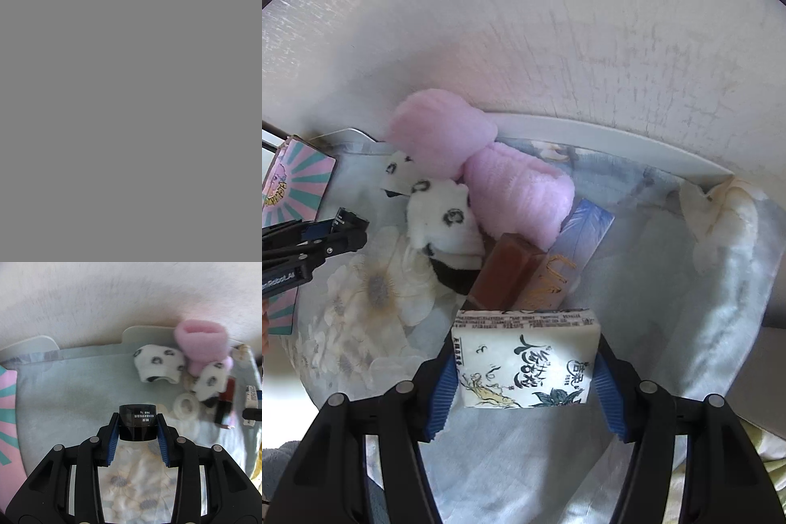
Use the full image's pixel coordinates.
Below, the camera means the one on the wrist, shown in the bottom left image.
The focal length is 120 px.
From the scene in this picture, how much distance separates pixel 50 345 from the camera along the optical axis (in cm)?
17.2

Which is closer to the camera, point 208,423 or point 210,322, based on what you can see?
point 210,322

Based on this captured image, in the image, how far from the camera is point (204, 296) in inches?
4.51

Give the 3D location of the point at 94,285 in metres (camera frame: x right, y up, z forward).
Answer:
(-0.045, 0.124, 0.100)

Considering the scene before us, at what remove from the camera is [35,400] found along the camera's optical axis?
0.152m

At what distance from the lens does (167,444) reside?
77 mm

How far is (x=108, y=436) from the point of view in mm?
85

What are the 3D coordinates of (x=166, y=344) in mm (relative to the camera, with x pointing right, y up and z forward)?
(64, 89, 209)

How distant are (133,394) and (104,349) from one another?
8.4cm

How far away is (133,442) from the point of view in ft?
0.523

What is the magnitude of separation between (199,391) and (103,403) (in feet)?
0.490

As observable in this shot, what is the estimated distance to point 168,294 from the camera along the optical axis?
122 mm

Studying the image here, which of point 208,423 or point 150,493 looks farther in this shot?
point 208,423

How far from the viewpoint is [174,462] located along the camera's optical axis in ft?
0.215

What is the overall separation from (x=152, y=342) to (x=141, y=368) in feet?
0.204

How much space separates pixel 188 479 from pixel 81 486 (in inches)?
2.07

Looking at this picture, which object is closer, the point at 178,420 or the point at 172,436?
the point at 172,436
